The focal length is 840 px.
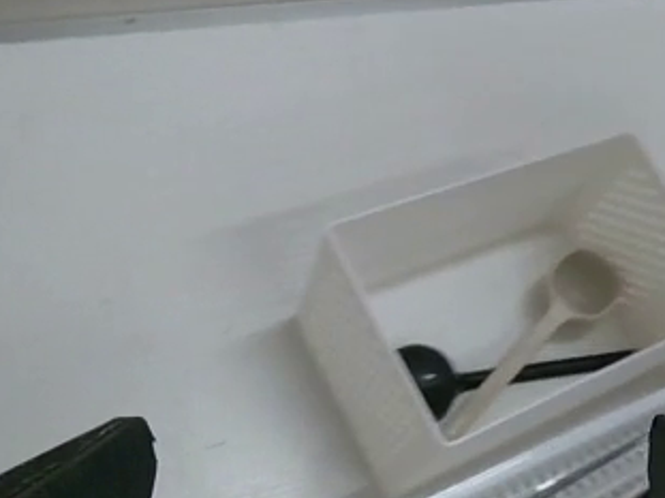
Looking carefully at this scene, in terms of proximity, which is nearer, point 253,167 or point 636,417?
point 636,417

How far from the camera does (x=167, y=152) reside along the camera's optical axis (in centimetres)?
52.1

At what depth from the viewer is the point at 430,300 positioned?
1.651 ft

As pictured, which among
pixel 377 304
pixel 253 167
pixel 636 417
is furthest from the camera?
pixel 253 167

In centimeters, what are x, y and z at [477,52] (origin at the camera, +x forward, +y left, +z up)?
(61.8, -10.7, 14.2)

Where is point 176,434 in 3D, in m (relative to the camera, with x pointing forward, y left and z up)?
(0.437, 0.080, -0.097)

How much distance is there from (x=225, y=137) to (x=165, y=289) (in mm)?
111

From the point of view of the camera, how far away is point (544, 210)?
0.518m

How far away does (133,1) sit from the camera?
1.906ft

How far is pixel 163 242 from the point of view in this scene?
0.491 meters

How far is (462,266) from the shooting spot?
519 millimetres

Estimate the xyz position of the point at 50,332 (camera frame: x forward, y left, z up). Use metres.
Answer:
(0.452, 0.146, -0.045)

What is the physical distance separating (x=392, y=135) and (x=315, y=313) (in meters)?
0.169

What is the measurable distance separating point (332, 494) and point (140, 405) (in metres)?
0.111

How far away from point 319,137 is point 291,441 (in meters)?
0.202

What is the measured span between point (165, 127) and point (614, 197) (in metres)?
0.274

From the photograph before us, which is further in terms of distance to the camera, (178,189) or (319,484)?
(178,189)

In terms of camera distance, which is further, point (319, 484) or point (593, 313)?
point (593, 313)

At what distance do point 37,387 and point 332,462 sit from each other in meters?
0.155

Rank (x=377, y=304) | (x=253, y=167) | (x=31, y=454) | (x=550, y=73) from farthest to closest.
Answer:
1. (x=550, y=73)
2. (x=253, y=167)
3. (x=377, y=304)
4. (x=31, y=454)

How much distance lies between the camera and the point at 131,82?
0.541 meters

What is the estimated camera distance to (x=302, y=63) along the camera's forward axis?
22.72 inches

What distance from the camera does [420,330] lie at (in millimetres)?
492
